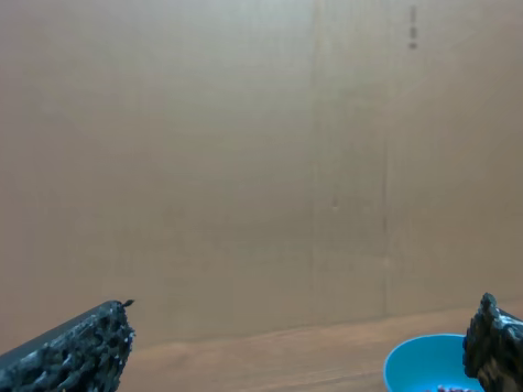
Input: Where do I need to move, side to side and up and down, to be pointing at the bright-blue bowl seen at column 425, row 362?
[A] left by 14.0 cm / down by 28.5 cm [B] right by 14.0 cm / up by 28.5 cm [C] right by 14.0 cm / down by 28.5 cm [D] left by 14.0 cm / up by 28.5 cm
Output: [C]
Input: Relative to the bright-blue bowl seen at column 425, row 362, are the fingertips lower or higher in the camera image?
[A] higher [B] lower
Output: [A]
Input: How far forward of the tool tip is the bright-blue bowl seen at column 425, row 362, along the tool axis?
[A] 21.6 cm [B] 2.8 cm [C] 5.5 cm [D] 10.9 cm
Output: [A]
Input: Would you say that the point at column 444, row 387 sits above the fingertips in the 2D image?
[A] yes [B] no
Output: [B]
